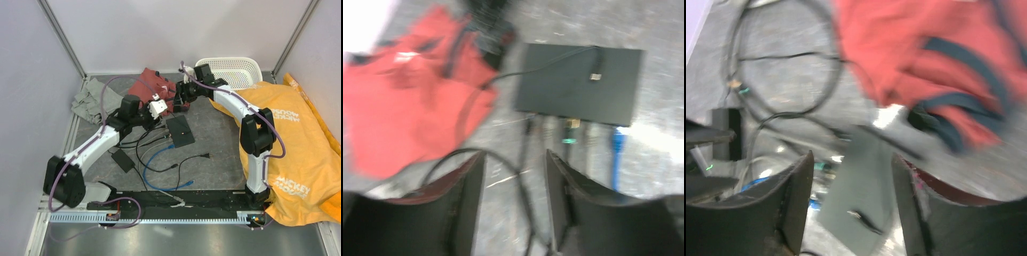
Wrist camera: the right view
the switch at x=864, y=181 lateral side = Right
